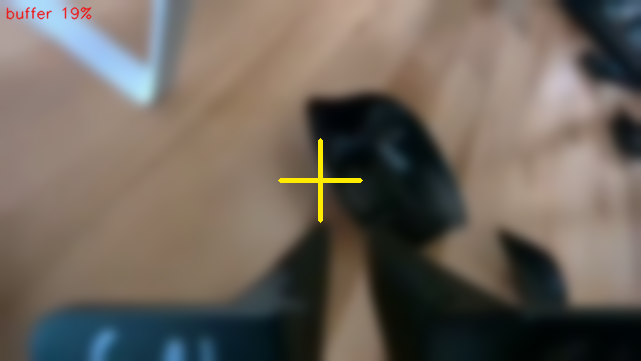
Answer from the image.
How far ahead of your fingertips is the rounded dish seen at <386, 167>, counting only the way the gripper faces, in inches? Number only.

2.6

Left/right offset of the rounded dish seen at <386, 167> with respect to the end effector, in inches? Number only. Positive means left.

-0.9

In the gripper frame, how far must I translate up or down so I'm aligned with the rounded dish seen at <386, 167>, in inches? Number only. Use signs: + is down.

-0.2

